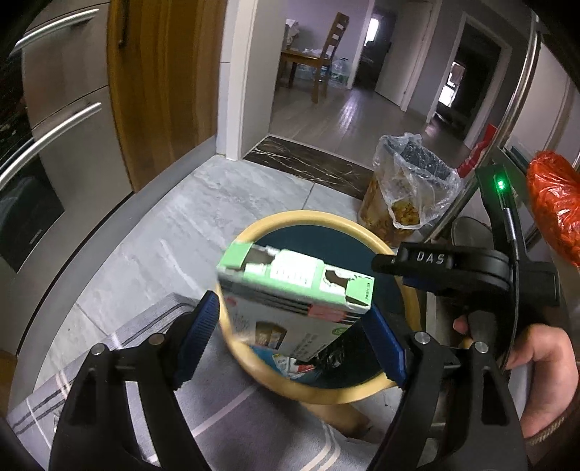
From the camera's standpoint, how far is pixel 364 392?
171 mm

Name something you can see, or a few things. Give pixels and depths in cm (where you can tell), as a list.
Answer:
- round bin [363,232]: 32.8 cm
- orange-red crinkled bag [554,202]

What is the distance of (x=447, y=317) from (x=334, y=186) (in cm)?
61.7

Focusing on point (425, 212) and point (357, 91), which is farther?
point (357, 91)

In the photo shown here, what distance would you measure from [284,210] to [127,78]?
0.60 meters

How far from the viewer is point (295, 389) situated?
0.547 ft

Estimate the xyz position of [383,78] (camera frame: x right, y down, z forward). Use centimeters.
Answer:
(156.6, -259.7, 270.2)

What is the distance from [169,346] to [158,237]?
595mm

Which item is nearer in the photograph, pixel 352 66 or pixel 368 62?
pixel 352 66

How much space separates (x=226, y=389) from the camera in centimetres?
18.9

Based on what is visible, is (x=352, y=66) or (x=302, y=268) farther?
(x=352, y=66)

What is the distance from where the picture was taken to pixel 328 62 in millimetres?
1489

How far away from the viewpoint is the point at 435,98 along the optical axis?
216.2 centimetres

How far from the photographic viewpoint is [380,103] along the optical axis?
232.2cm

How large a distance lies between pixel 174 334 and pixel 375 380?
20.4cm

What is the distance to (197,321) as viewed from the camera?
0.08 m

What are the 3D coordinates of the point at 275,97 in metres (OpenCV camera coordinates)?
(-0.094, -1.145, 1.561)

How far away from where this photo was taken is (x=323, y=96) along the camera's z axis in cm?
185.5
